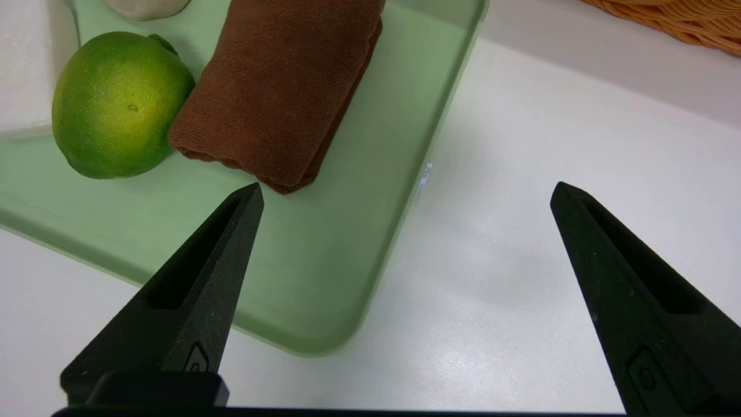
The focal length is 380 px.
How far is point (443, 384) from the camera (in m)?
0.233
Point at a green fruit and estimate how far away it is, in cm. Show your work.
Position in the image: (124, 86)
Opposite edges: (93, 177), (142, 36)
Size in the image = √((142 − 93)² + (177 − 36)²) = 149 px
Real size ≈ 8.0 cm
Depth = focal length × real size ÷ size in the image = 380 × 8.0 ÷ 149 = 20.4 cm
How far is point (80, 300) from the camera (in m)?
0.247
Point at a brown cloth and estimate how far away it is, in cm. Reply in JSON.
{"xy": [258, 119], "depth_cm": 18.6}
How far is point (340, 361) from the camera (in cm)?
23.7
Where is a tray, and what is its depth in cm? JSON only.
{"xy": [114, 222], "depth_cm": 24.6}
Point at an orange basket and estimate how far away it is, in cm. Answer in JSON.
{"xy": [701, 22], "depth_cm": 20.7}
